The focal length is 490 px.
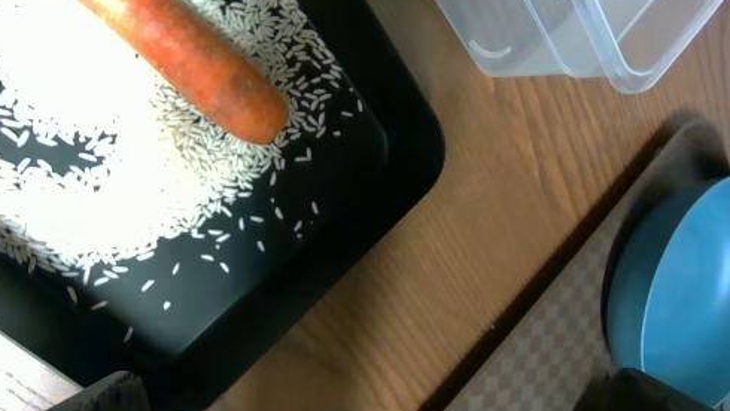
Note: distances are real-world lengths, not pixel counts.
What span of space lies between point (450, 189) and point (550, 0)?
0.121 m

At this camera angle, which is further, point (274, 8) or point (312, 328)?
point (312, 328)

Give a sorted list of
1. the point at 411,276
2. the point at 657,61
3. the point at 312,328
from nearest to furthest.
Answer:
1. the point at 657,61
2. the point at 312,328
3. the point at 411,276

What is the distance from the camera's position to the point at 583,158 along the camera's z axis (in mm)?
343

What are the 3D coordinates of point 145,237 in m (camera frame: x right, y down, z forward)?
(-0.098, 0.014, 0.217)

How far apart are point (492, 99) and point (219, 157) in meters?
0.167

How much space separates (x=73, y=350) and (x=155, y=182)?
7.6 cm

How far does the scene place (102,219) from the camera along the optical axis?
208mm

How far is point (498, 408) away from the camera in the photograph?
333 millimetres

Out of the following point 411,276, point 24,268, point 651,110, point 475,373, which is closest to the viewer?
point 24,268

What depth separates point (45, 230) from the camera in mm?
199

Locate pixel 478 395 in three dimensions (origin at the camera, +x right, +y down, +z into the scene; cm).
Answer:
(7.8, 12.9, 32.1)

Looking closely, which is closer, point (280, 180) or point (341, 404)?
point (280, 180)

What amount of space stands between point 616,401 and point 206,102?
17.4 centimetres

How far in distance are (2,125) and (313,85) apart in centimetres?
12.9

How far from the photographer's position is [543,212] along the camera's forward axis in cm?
33.3

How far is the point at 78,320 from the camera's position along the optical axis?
0.679 feet

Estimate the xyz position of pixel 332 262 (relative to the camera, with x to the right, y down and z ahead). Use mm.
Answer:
(-15, 27, 230)

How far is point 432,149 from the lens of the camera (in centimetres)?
23.9

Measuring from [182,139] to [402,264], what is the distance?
0.140 m

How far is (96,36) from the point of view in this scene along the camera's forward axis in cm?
19.8

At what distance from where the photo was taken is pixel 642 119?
36.8cm

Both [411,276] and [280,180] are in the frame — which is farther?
[411,276]
